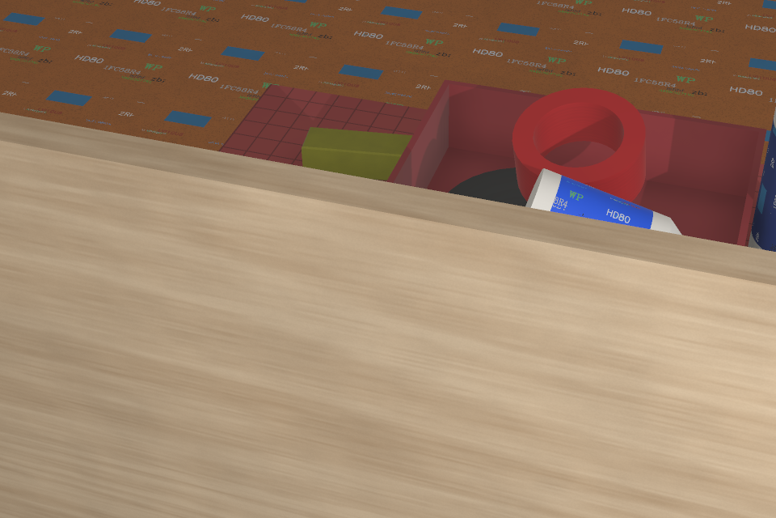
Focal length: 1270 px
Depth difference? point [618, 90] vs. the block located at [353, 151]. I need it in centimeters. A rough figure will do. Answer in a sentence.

In this image, point [618, 90] is behind the block located at [353, 151] by roughly 190 cm.

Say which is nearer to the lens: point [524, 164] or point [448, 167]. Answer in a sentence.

From the camera's viewpoint, the closer of point [524, 164] and point [448, 167] is point [524, 164].

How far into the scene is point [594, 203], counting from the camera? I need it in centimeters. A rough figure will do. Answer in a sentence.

The distance between the lens and point [594, 203] is 100 cm.

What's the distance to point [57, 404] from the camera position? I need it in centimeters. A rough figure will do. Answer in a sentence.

From the lens, point [57, 404] is about 66 cm away.

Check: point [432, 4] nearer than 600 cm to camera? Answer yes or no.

yes

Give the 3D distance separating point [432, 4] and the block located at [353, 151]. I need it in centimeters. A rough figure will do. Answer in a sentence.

The real-world distance between point [432, 4] and the block located at [353, 151] is approximately 234 cm.

